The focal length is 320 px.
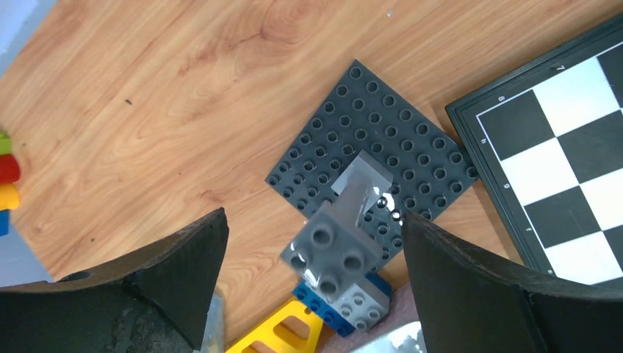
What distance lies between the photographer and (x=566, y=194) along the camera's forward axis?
0.210 meters

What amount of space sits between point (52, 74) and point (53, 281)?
271mm

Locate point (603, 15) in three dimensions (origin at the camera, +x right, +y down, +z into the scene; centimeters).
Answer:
(17.9, -10.3, 19.8)

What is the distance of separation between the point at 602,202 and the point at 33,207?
0.570 metres

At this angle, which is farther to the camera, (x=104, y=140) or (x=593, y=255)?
(x=104, y=140)

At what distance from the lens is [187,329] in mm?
103

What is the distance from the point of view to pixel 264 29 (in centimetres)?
25.7

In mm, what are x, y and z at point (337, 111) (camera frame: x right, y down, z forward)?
(16, -54, 251)

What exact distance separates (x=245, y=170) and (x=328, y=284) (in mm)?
185

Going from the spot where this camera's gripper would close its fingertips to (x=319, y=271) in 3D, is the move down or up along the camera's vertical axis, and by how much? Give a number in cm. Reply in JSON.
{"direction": "down", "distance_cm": 2.1}

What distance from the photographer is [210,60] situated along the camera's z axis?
0.277m

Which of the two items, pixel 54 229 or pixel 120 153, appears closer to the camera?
pixel 120 153

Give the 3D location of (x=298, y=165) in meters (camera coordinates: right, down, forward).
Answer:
(-0.016, -0.012, 0.272)

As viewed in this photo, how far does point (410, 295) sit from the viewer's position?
26.0cm

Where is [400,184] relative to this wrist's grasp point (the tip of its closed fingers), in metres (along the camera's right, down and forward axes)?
(0.067, -0.013, 0.102)

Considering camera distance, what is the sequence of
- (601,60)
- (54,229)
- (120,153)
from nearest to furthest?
(601,60) < (120,153) < (54,229)

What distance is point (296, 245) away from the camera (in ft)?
0.440

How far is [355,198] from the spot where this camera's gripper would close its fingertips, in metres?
0.037

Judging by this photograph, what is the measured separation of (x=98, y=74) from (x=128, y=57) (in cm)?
4.3

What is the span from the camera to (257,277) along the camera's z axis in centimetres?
32.3

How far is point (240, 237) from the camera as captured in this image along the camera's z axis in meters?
0.316

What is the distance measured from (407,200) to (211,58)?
20.6cm

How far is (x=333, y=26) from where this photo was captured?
0.798ft

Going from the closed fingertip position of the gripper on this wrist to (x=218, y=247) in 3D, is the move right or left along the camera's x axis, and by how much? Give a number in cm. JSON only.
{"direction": "left", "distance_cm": 4.0}

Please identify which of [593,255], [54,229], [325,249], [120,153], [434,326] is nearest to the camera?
[434,326]

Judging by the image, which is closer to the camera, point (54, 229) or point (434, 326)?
point (434, 326)
